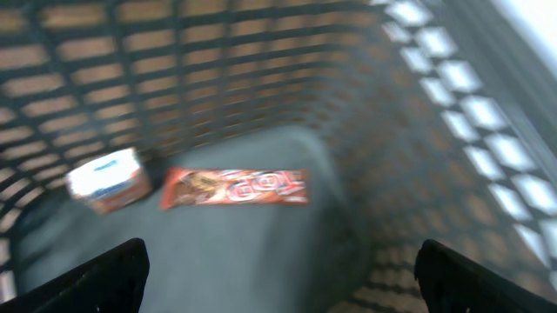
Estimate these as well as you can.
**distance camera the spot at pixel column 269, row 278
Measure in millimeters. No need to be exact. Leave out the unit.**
322

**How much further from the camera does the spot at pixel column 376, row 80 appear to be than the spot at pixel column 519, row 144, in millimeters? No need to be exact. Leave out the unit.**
96

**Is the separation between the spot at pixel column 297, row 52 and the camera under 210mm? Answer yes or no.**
no

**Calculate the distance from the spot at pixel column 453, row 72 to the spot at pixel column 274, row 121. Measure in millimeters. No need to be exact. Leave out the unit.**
210

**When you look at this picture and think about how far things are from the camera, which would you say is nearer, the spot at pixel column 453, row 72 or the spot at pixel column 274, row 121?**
spot at pixel column 453, row 72

